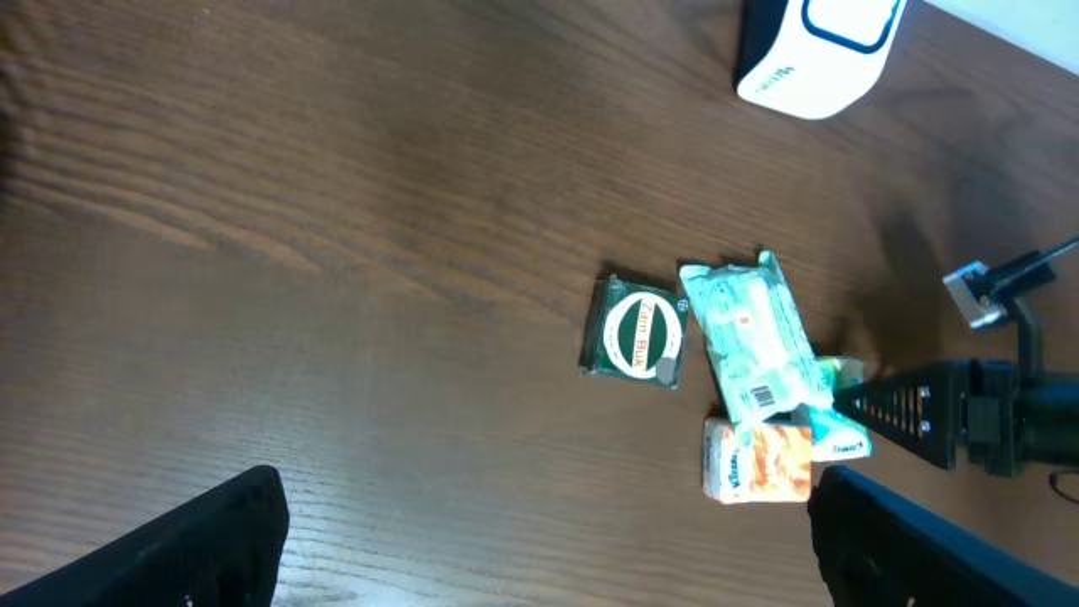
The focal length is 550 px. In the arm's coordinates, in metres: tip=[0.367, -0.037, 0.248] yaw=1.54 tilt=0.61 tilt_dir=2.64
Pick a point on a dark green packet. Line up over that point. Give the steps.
Dark green packet: pixel (634, 329)
Going straight down, the gripper lands at: (413, 390)
Gap right in the picture ≈ 0.137 m
Gap up in the picture ≈ 0.039 m
Picture right, in the arm's axes = (cos(yaw), sin(yaw)) = (cos(1.54), sin(1.54)) = (0.031, 1.000)
Picture up, in the arm's axes = (-sin(yaw), cos(yaw)) = (-1.000, 0.031)
Move = gap right × picture right + gap up × picture up = 0.137 × (0.031, 1.000) + 0.039 × (-1.000, 0.031) = (-0.035, 0.138) m
Goal = tip + move = (0.367, -0.037) + (-0.035, 0.138) = (0.332, 0.101) m
Length of the move = √((-0.035)² + 0.138²) = 0.142 m
Lined up before the move (within 0.02 m)? 0.142 ≥ 0.02, so no
